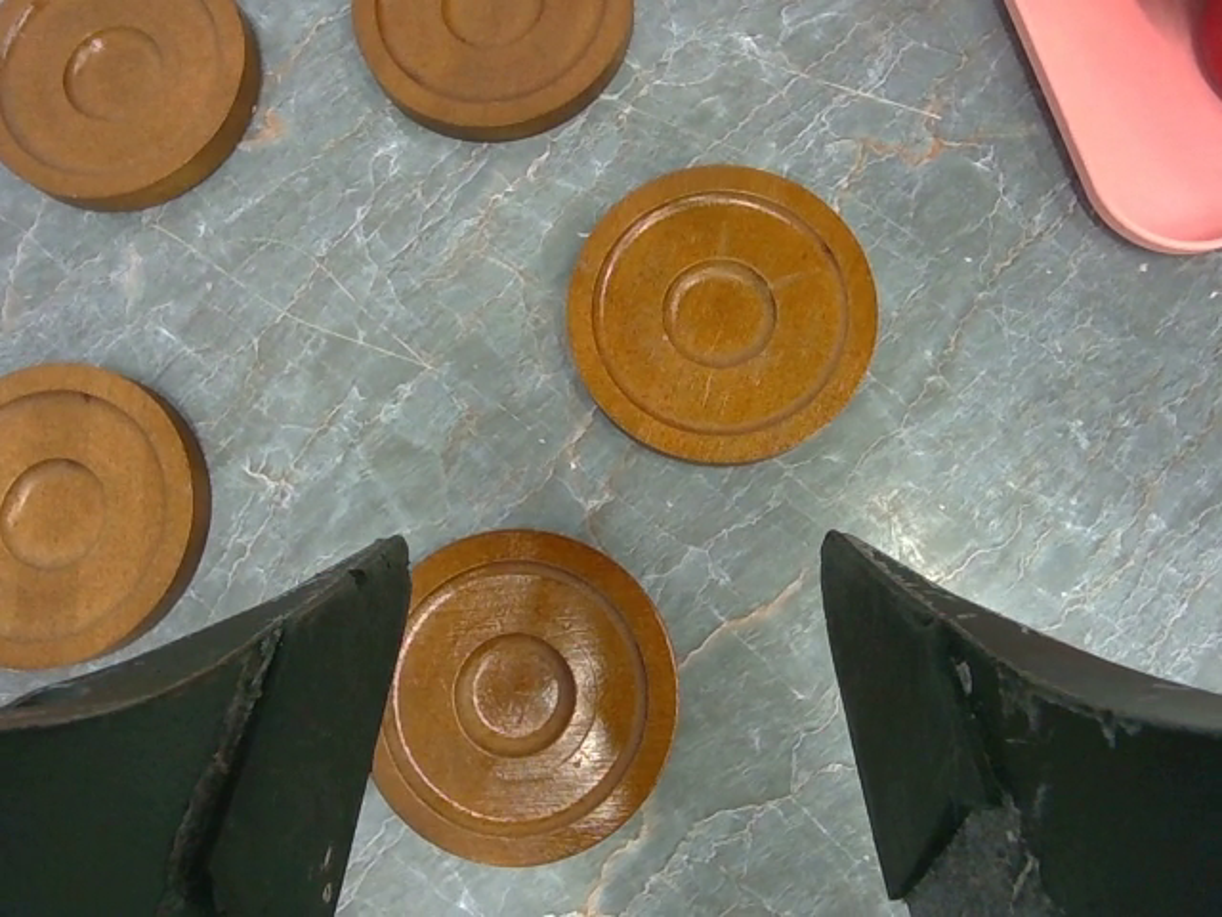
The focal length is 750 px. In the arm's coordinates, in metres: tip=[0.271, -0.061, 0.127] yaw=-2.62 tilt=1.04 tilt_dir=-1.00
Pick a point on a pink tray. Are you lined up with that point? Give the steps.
Pink tray: pixel (1135, 104)
Spot straight below the gripper: (641, 575)
Error right in the picture: about 0.186 m
Error up in the picture: about 0.171 m
Picture right, in the arm's axes = (cos(yaw), sin(yaw)) = (cos(-2.62), sin(-2.62)) = (-0.867, -0.498)
Picture up, in the arm's axes = (-sin(yaw), cos(yaw)) = (0.498, -0.867)
Move = error right * picture right + error up * picture up = 0.186 * (-0.867, -0.498) + 0.171 * (0.498, -0.867) = (-0.076, -0.241) m
New position = tip + move = (0.271, -0.061) + (-0.076, -0.241) = (0.195, -0.302) m
Length of the move = sqrt((-0.076)^2 + (-0.241)^2) = 0.253 m
Lined up (within 0.02 m)? 0.253 >= 0.02, so no
